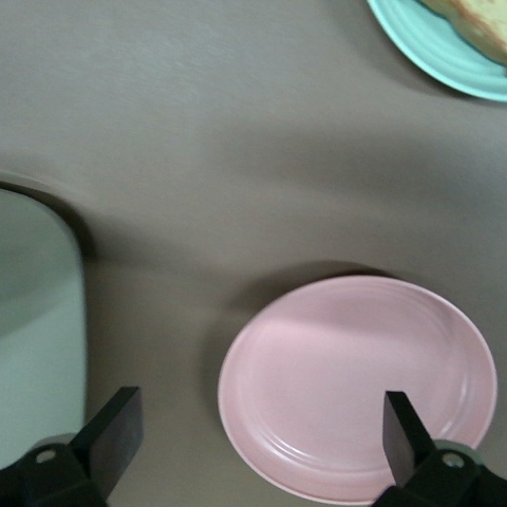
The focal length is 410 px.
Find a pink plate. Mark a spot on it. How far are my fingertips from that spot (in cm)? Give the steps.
Where the fingertips would meet: pixel (263, 412), depth ≈ 16.4 cm
Pink plate: pixel (308, 372), depth ≈ 31.1 cm
Forward = object depth − fingertip depth = 31.1 − 16.4 = 14.7 cm
Right of the fingertips ≈ 2.5 cm
Down from the fingertips ≈ 2.5 cm
Total distance = √(forward² + right² + down²) = √(14.7² + 2.5² + 2.5²) = 15.1 cm
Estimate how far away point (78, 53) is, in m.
0.241
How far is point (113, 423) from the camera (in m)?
0.126
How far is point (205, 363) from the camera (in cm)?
31.3
